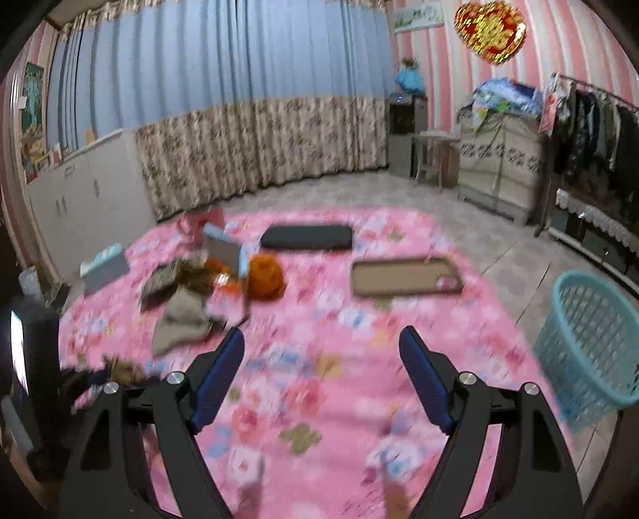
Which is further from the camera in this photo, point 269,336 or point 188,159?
point 188,159

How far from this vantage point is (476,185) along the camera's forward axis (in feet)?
5.76

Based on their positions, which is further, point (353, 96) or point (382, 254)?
point (353, 96)

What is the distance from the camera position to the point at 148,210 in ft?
5.24

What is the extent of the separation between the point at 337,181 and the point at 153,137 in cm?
193.4

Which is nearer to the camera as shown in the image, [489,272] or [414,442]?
[414,442]

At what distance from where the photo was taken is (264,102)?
2015 mm

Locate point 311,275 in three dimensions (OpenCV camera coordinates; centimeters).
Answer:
(-1.3, 1.8, 33.6)

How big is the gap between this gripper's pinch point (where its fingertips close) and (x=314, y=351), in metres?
0.10

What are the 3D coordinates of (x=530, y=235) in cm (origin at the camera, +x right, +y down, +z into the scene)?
(161.6, -20.6, 136.8)

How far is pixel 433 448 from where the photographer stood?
5.21 inches

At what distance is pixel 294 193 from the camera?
2279 mm

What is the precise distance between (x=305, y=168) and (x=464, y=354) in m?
2.66

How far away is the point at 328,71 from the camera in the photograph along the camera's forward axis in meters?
2.09

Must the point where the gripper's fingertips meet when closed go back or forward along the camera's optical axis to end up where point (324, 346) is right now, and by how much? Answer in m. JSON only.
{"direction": "forward", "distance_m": 0.095}

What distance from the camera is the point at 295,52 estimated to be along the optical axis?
6.030 feet

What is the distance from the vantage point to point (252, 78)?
1.81 m

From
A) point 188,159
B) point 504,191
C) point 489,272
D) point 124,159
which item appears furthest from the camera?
point 188,159

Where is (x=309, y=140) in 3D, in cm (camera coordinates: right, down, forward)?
(-11.8, -131.8, 244.6)

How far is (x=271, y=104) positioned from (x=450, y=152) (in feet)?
6.27

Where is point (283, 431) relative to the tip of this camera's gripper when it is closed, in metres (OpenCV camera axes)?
(-0.030, 0.095, 0.027)

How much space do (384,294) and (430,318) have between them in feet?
0.21

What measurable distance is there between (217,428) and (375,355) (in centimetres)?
15.3

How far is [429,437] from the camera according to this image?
5.54 inches

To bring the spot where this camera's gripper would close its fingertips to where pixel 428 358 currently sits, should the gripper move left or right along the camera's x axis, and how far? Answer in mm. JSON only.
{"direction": "right", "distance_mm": 42}

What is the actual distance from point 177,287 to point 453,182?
2.70m

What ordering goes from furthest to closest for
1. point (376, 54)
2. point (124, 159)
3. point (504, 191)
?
point (376, 54)
point (504, 191)
point (124, 159)
